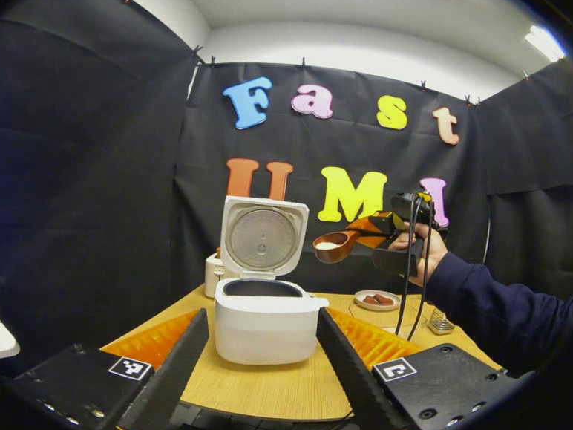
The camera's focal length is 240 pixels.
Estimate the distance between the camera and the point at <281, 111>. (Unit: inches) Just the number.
43.9
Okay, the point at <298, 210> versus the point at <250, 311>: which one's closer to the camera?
point at <250, 311>
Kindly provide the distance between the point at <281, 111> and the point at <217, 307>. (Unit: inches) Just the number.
43.0
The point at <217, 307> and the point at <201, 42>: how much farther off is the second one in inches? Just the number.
46.6
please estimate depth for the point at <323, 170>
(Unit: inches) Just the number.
43.3
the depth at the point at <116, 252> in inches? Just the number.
28.7
